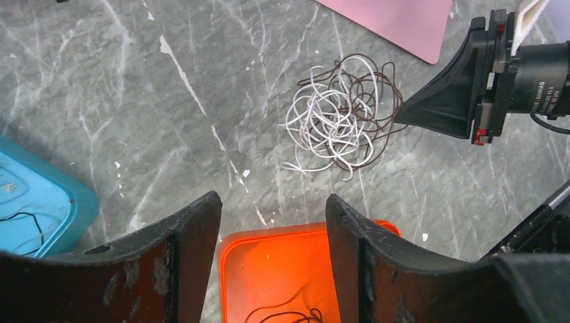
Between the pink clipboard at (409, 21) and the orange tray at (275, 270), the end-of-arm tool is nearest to the orange tray.
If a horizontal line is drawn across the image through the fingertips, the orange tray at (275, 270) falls below it.
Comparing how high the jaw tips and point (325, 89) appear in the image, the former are lower.
